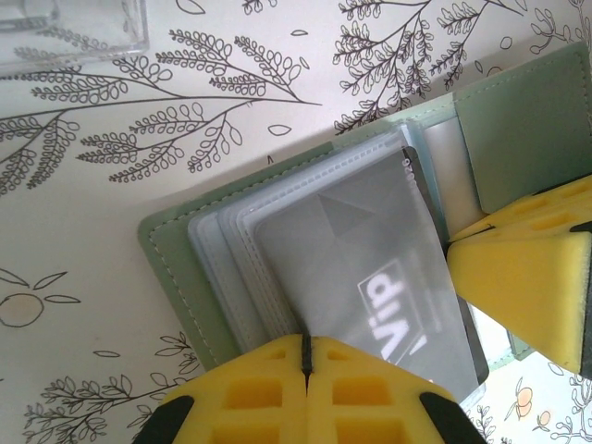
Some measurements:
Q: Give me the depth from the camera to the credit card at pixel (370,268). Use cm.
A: around 10.0 cm
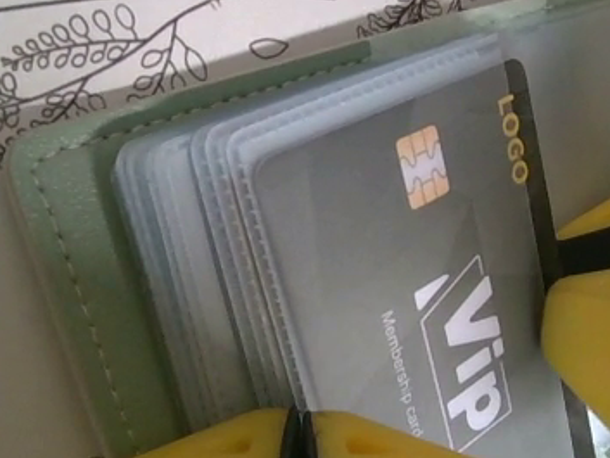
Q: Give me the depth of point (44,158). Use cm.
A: around 8.2 cm
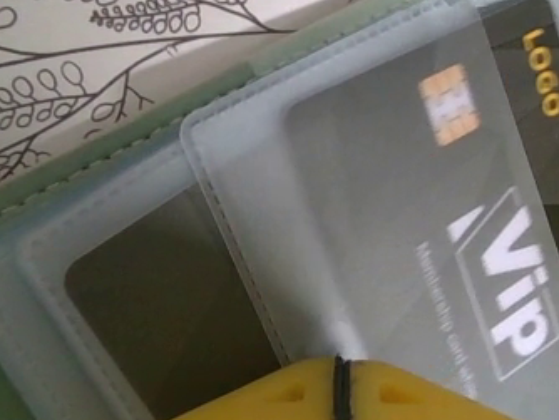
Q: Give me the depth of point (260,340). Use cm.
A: around 9.5 cm
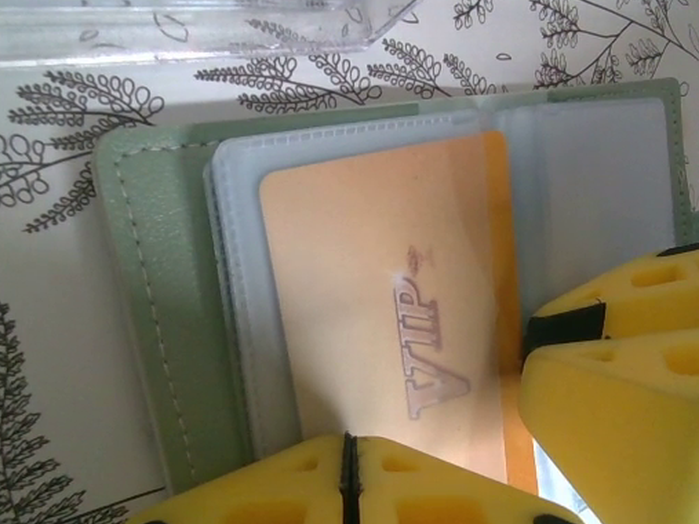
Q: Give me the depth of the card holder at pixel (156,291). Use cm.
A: around 8.0 cm
